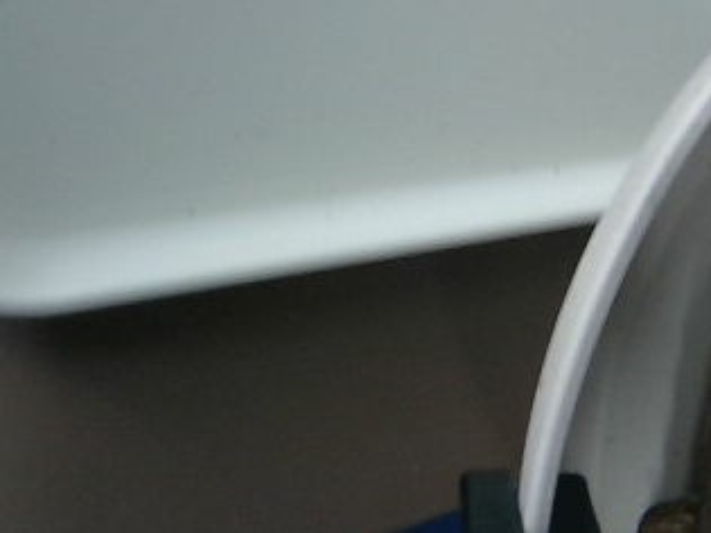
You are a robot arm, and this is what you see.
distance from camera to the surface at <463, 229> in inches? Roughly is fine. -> 8in
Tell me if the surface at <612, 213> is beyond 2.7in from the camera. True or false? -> true
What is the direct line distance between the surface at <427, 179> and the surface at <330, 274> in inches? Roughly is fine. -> 1in
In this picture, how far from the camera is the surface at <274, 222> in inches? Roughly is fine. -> 8in
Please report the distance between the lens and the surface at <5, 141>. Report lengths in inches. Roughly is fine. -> 7in
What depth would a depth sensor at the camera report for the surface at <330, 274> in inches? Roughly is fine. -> 8in
